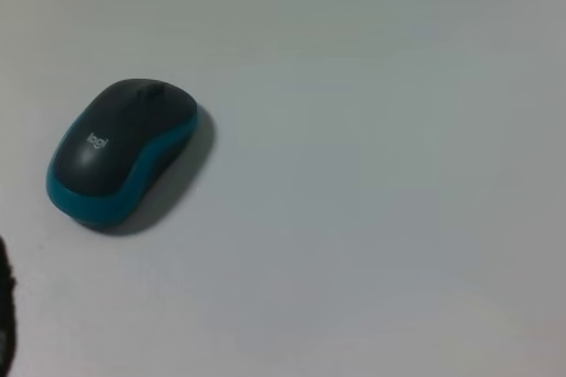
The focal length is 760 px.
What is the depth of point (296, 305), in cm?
38.2
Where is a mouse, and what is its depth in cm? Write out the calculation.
Position in the image: (122, 152)
Endpoints: (66, 213), (171, 84)
Size in pixels = √((171 − 66)² + (213 − 84)²) = 166 px
Real size ≈ 9.4 cm
Depth = focal length × real size / size in pixels = 760 × 9.4 / 166 = 43.0 cm
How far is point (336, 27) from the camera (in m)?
0.520
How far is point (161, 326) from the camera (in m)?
0.379
